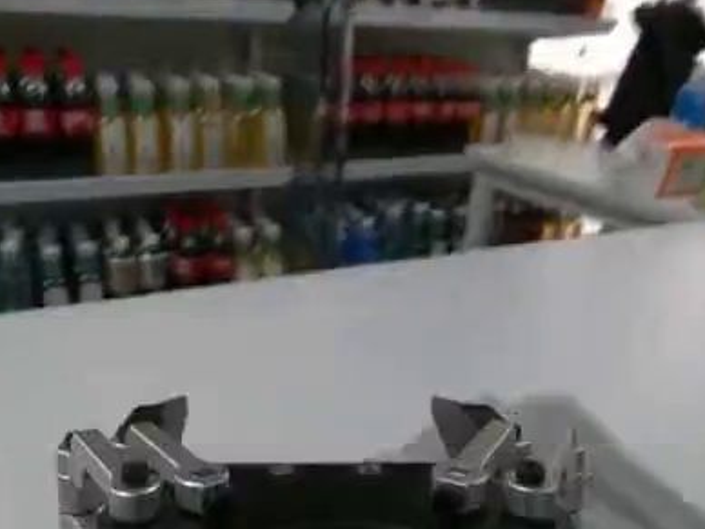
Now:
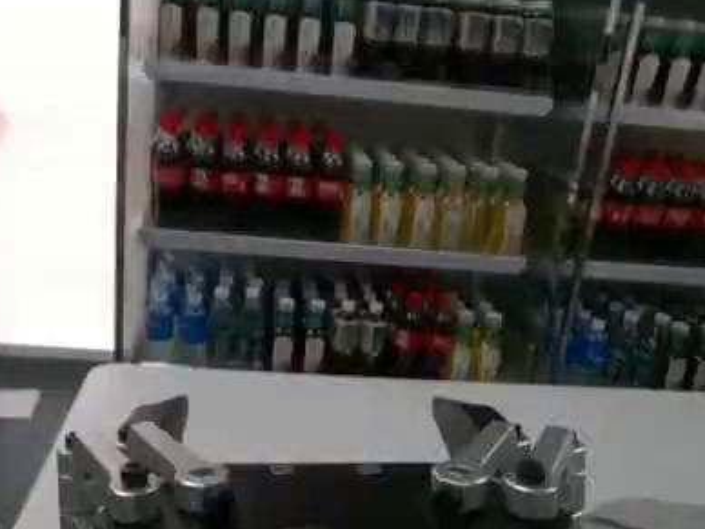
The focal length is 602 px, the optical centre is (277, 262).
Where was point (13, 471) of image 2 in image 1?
out of view
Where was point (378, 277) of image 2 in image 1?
[148, 207]
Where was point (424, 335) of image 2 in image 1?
[205, 259]
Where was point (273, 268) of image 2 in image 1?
[30, 215]
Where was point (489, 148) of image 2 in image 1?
[244, 59]
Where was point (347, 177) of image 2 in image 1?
[94, 104]
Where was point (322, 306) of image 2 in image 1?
[92, 248]
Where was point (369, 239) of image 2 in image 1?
[128, 168]
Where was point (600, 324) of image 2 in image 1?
[369, 221]
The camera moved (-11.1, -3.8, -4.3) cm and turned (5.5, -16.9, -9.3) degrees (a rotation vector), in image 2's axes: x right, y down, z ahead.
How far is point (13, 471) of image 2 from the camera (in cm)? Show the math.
Match in image 1: out of view, so can't triangulate
Depth ≈ 153.1 cm
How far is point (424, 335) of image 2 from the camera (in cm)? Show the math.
Match in image 1: (205, 259)
Lens distortion: small
Corrected for the turn = (205, 259) rotated by (-5.5, 16.9, 9.3) degrees = (380, 320)
Shift in x = 380 - 424 = -44 px
Pixels from centre = 380 - 277 = 103 px
Depth = (focal length · move right - pixels from centre · move ahead) / shift = (602 · (-11.1) - 103 · (-4.3)) / (-44) = (-6682.2 - (-442.9)) / (-44) = -6239.3 / (-44) = 141.8 cm
